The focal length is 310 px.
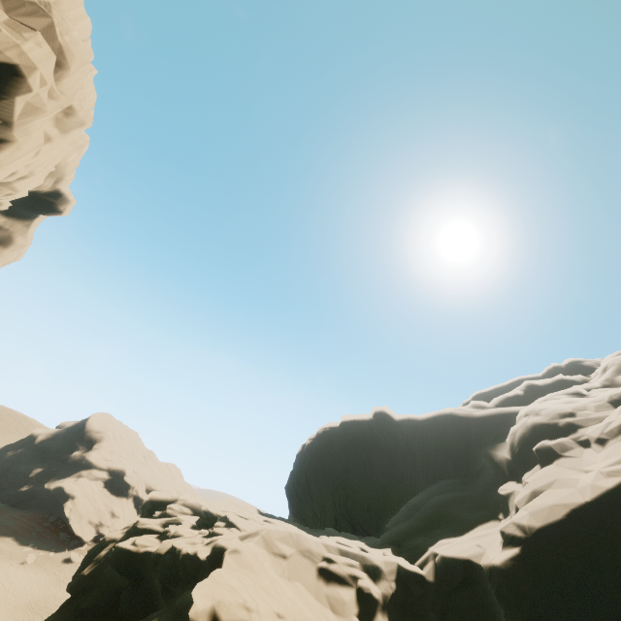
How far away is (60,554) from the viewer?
48406 mm

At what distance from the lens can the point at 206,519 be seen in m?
17.5

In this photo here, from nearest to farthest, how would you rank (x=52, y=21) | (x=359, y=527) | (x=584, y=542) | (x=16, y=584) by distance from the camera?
(x=584, y=542) → (x=52, y=21) → (x=359, y=527) → (x=16, y=584)

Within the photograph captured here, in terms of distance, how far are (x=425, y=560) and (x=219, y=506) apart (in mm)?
15468

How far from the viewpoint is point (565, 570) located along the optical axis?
1102 centimetres

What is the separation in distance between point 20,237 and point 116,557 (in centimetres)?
3684

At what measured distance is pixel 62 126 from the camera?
76.8ft

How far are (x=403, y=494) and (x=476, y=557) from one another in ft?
57.1

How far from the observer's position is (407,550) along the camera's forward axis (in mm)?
16781

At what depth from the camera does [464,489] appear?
72.1 feet

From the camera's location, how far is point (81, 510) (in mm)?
54844

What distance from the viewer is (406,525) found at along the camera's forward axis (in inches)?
762

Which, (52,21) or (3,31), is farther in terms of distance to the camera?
(52,21)

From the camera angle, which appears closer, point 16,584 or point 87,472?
point 16,584

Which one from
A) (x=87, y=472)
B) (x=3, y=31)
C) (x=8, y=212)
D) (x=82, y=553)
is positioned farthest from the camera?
(x=87, y=472)

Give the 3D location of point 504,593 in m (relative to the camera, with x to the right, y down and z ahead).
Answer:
(7.00, 10.23, 11.23)

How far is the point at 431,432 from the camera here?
29156 mm

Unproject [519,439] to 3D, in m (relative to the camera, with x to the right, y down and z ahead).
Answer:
(14.16, 8.71, 21.03)

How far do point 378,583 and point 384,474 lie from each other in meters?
18.0

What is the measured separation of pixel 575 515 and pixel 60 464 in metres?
87.4

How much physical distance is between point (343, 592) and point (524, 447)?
15216mm

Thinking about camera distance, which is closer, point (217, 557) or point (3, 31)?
point (217, 557)

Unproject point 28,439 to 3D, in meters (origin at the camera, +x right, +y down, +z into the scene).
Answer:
(-69.05, 31.49, 76.06)
